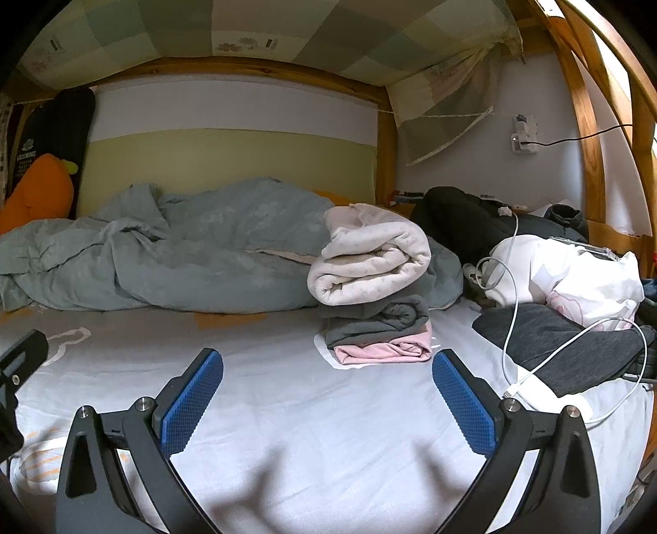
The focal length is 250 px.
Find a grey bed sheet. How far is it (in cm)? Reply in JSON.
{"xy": [299, 445], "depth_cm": 16.5}
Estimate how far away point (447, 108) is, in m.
0.74
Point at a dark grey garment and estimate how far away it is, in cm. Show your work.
Location: (386, 319)
Endpoints: (328, 328), (428, 311)
Apparent size = sqrt((428 - 328)^2 + (328 - 311)^2) = 101 px
Physical size: about 12.9 cm
Depth = focal length * physical size / apparent size = 250 * 12.9 / 101 = 31.9 cm
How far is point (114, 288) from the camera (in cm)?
38.1
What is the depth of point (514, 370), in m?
0.23
